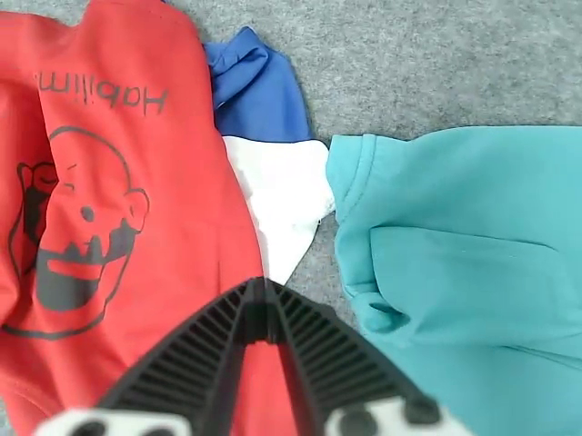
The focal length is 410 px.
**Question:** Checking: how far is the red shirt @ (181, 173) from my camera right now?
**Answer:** 23.2 cm

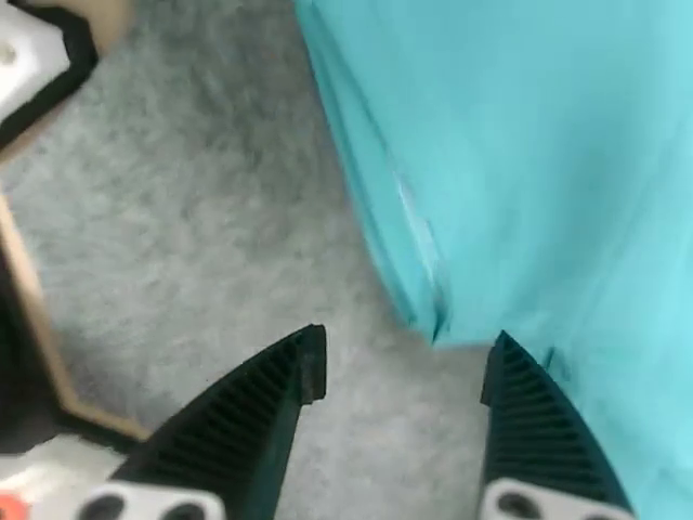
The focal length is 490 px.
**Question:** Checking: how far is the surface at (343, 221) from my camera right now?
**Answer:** 15.9 cm

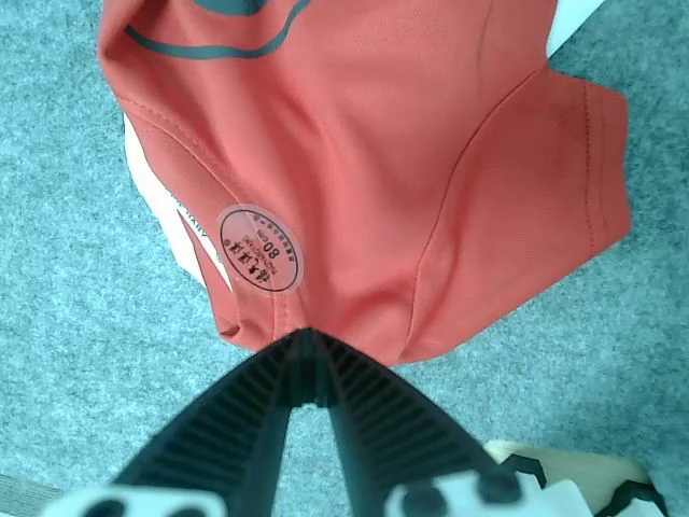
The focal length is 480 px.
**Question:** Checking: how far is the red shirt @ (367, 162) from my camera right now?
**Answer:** 18.2 cm

